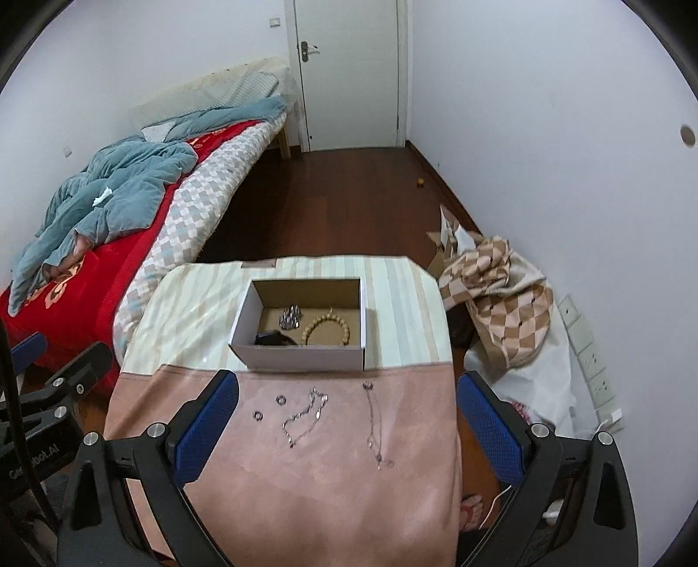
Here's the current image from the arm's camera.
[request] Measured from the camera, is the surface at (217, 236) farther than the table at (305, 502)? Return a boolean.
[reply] True
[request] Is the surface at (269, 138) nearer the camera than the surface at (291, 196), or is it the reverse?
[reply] surface at (269, 138)
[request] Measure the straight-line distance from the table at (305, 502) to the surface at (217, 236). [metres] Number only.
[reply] 1.43
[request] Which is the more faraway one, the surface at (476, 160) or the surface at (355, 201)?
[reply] surface at (355, 201)
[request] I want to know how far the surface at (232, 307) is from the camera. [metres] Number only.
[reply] 0.45
